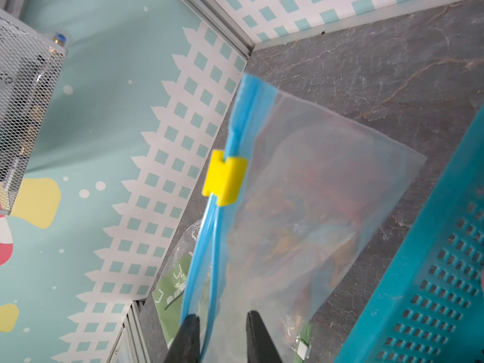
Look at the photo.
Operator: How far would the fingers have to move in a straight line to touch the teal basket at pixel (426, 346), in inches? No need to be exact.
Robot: 7 inches
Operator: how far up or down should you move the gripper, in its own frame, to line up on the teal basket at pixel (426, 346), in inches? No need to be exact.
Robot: 3 inches down
